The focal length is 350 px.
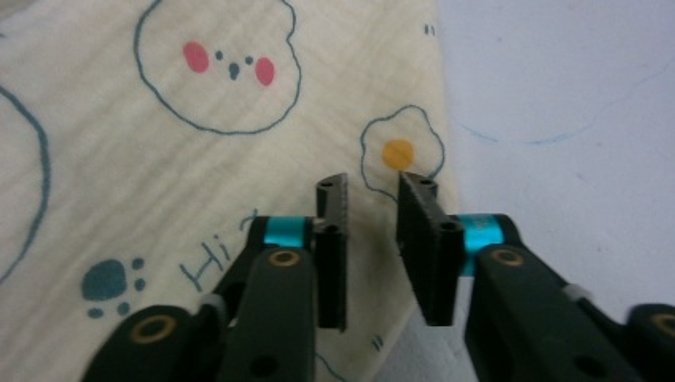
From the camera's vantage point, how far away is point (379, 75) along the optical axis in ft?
0.42

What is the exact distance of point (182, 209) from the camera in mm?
104

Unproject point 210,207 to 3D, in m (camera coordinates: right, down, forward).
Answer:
(-0.038, 0.005, 0.104)

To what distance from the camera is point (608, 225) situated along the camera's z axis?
11.0 centimetres

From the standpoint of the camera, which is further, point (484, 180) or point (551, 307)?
point (484, 180)

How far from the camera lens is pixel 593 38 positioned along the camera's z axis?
5.60 inches

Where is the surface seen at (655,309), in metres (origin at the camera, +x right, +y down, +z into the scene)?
(0.052, 0.019, 0.056)

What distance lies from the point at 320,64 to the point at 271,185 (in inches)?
2.14

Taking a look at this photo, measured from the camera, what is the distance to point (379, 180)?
0.350 feet

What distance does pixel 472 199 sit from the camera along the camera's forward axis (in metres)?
0.12

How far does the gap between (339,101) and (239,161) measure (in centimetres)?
4.1

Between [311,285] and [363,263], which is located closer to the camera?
[311,285]

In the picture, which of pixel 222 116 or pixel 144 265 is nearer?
pixel 144 265

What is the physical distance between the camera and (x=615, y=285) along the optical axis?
103 millimetres

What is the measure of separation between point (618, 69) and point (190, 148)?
0.541ft

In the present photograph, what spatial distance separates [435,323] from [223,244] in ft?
0.20

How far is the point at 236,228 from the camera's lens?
0.10 m
